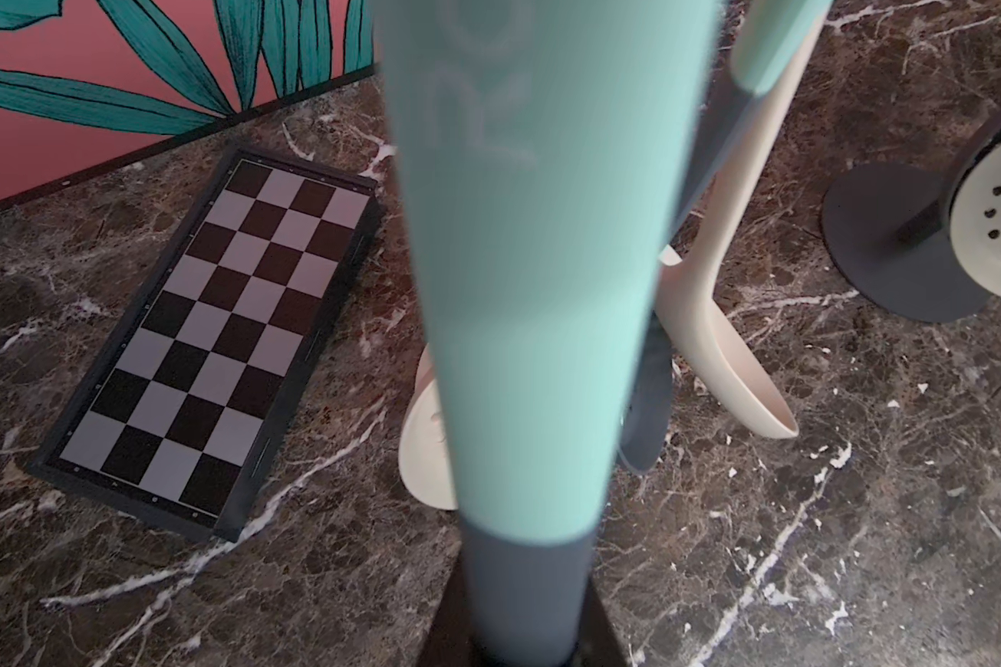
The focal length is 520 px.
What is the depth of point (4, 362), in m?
0.378
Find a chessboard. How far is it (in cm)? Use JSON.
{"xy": [162, 442], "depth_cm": 32.0}
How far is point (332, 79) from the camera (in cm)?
51.4
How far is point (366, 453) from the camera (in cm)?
35.5
